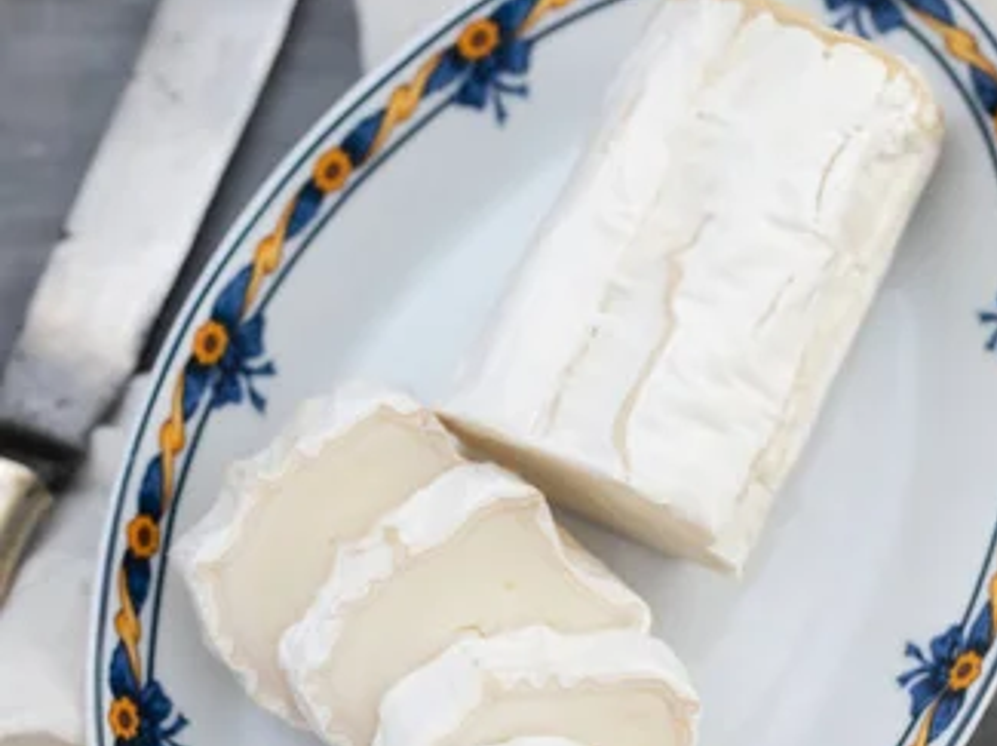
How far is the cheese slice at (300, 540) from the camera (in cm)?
59.5
